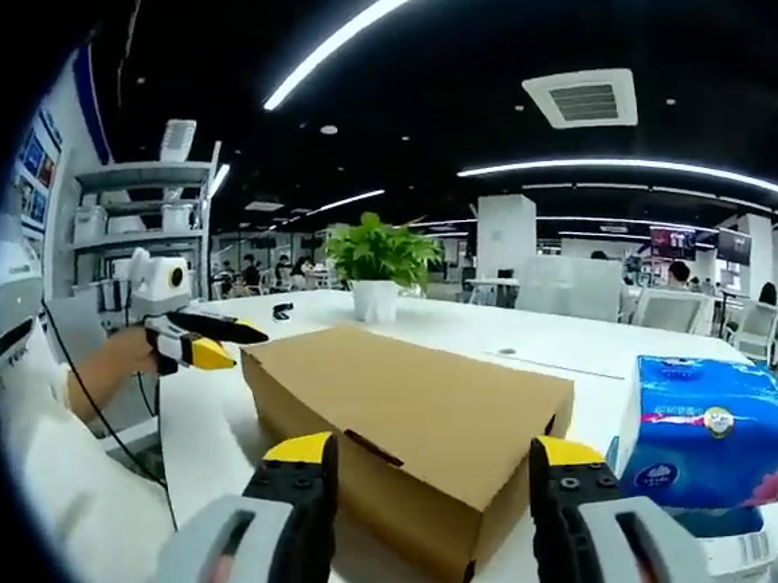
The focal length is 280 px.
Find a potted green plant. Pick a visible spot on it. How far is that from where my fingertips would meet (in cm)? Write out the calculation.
Where the fingertips would meet: pixel (447, 426), depth ≈ 12.8 cm
Potted green plant: pixel (379, 258), depth ≈ 79.7 cm
Ahead = object depth − fingertip depth = 79.7 − 12.8 = 66.9 cm
Right of the fingertips ≈ -13.9 cm
Down from the fingertips ≈ -20.7 cm
Total distance = √(ahead² + right² + down²) = √(66.9² + (-13.9)² + (-20.7)²) = 71.4 cm
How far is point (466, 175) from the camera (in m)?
4.158
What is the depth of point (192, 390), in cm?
31.7
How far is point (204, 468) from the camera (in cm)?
17.5
